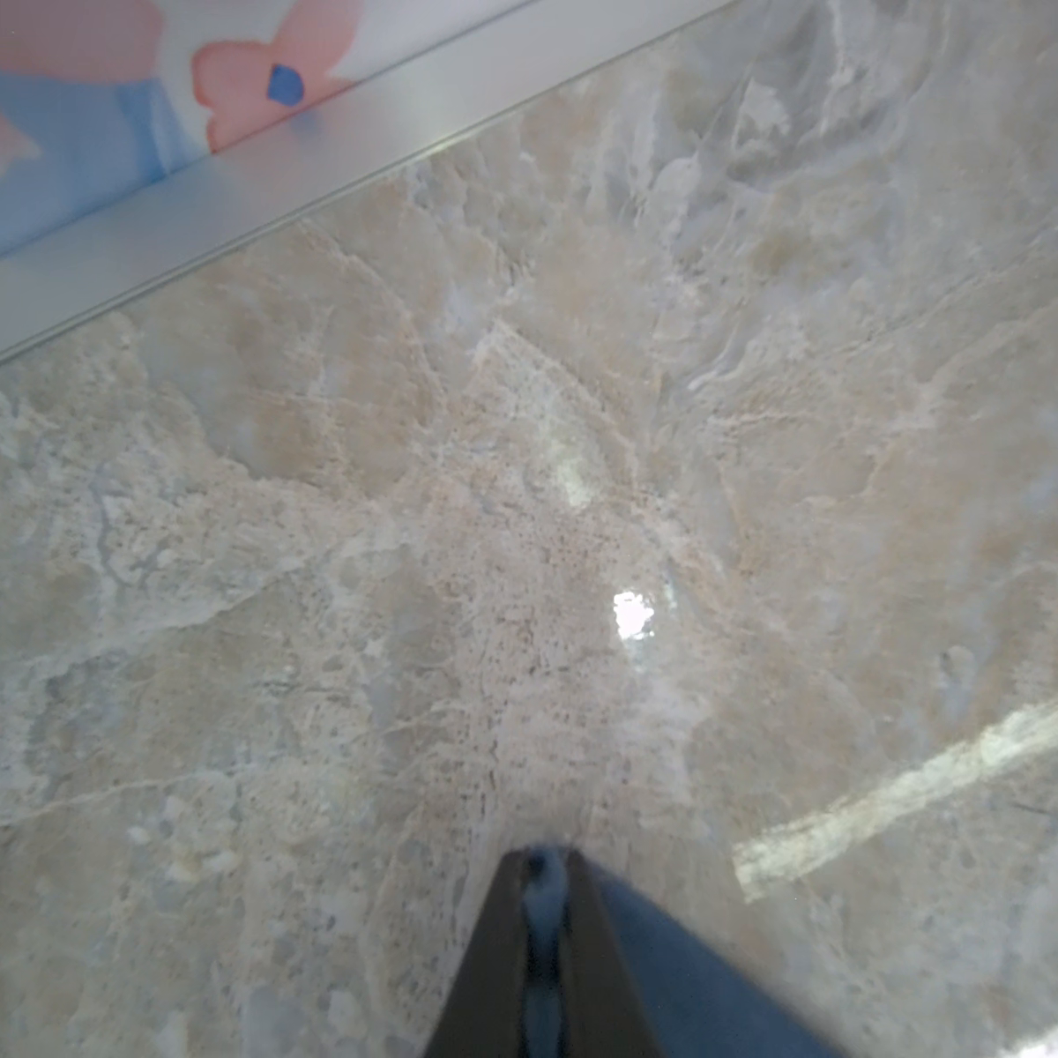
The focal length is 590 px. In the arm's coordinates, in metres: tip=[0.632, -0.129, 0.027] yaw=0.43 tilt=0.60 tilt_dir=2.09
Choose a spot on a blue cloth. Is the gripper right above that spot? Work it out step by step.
Blue cloth: at (673, 971)
Going straight down, the gripper lands at: (547, 859)
Error right in the picture ~ 0.020 m
Error up in the picture ~ -0.016 m
Picture right, in the arm's axes = (cos(yaw), sin(yaw)) = (cos(0.43), sin(0.43)) = (0.909, 0.417)
Picture up, in the arm's axes = (-sin(yaw), cos(yaw)) = (-0.417, 0.909)
Move = error right * picture right + error up * picture up = 0.020 * (0.909, 0.417) + (-0.016) * (-0.417, 0.909) = (0.025, -0.006) m
New position = tip + move = (0.632, -0.129) + (0.025, -0.006) = (0.657, -0.135) m
Length of the move = sqrt(0.025**2 + (-0.006)**2) = 0.026 m
Lined up (within 0.02 m)? 0.026 >= 0.02, so no
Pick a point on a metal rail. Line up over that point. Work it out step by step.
Metal rail: at (170, 257)
Going straight down, the gripper lands at: (547, 859)
Error right in the picture ~ -0.075 m
Error up in the picture ~ 0.106 m
Picture right, in the arm's axes = (cos(yaw), sin(yaw)) = (cos(0.43), sin(0.43)) = (0.909, 0.417)
Picture up, in the arm's axes = (-sin(yaw), cos(yaw)) = (-0.417, 0.909)
Move = error right * picture right + error up * picture up = -0.075 * (0.909, 0.417) + 0.106 * (-0.417, 0.909) = (-0.112, 0.065) m
New position = tip + move = (0.632, -0.129) + (-0.112, 0.065) = (0.520, -0.064) m
Length of the move = sqrt((-0.112)**2 + 0.065**2) = 0.129 m
Lined up before moving (within 0.02 m)? 0.129 >= 0.02, so no
